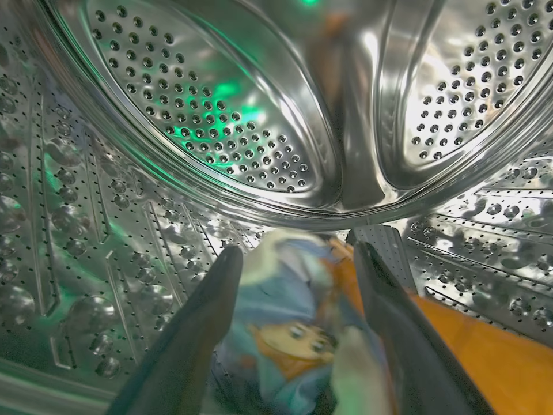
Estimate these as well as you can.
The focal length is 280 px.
**Question:** What is the depth value of the surface at (532, 85)?
(1) 1040 millimeters
(2) 377 millimeters
(3) 227 millimeters
(4) 626 millimeters
**Answer:** 3

**Question:** What is the depth value of the surface at (542, 196)?
(1) 64 millimeters
(2) 118 millimeters
(3) 217 millimeters
**Answer:** 3

**Question:** What is the depth value of the surface at (524, 174)?
(1) 237 millimeters
(2) 134 millimeters
**Answer:** 1

**Question:** What is the depth value of the surface at (197, 181)?
(1) 40 millimeters
(2) 79 millimeters
(3) 157 millimeters
(4) 312 millimeters
**Answer:** 4

**Question:** What is the depth value of the surface at (59, 30)?
(1) 228 millimeters
(2) 388 millimeters
**Answer:** 1

